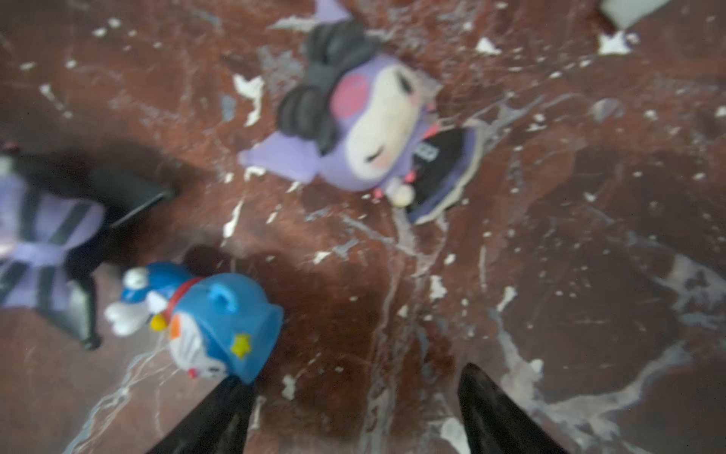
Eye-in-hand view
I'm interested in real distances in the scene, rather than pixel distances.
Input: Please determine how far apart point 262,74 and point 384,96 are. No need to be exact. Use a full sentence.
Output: Taking depth into account, point 262,74 and point 384,96 are 0.05m apart.
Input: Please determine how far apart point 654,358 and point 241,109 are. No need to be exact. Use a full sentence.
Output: Taking depth into account, point 654,358 and point 241,109 are 0.19m apart.
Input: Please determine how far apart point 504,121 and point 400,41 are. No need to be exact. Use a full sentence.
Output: Taking depth into account, point 504,121 and point 400,41 are 0.05m apart.
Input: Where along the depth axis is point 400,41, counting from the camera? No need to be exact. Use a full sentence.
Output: The depth of point 400,41 is 0.09m.
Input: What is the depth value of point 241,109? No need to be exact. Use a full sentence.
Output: Point 241,109 has a depth from the camera of 0.09m.
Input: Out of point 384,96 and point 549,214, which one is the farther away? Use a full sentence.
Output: Of point 384,96 and point 549,214, the one with the larger depth is point 549,214.
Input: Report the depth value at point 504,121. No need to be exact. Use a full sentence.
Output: The distance between the camera and point 504,121 comes out to 0.10m.
